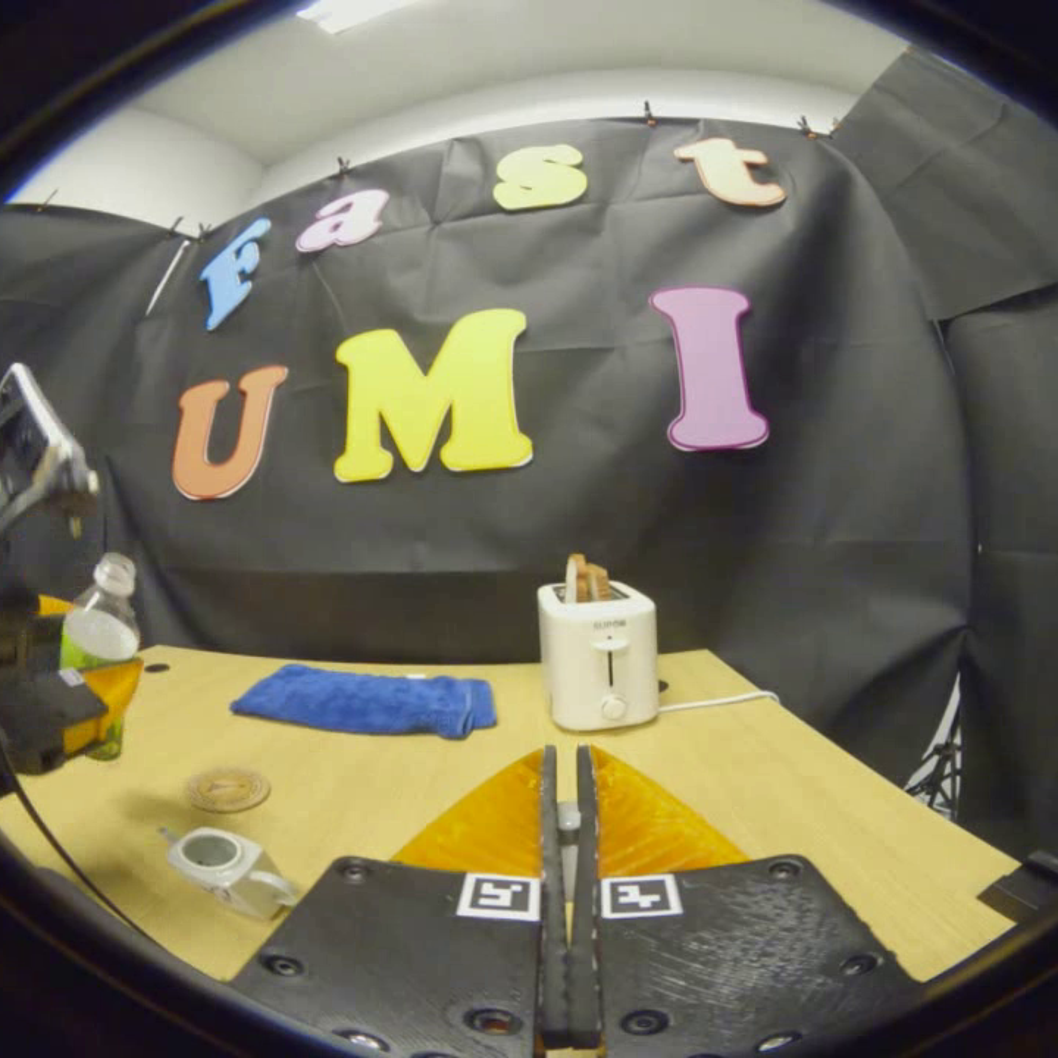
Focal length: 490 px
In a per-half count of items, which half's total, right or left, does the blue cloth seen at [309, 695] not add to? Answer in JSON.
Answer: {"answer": "right"}
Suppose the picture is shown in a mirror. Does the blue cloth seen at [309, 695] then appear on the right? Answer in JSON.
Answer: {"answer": "yes"}
